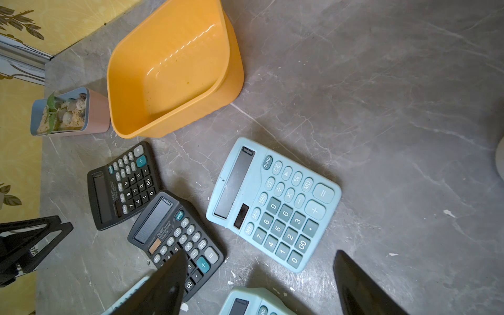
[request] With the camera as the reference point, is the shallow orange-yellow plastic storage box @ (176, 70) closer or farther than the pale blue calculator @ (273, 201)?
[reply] farther
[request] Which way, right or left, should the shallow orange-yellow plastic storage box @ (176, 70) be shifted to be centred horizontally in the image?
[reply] right
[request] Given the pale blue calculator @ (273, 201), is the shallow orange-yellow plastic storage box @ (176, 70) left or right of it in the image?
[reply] left
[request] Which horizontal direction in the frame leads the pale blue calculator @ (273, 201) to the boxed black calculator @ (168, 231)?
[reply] left
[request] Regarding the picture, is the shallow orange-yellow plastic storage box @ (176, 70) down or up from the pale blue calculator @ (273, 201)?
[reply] up
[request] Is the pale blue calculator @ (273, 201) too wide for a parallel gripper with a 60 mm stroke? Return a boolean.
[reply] true
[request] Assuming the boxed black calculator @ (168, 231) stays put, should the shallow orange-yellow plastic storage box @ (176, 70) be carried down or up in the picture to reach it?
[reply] down
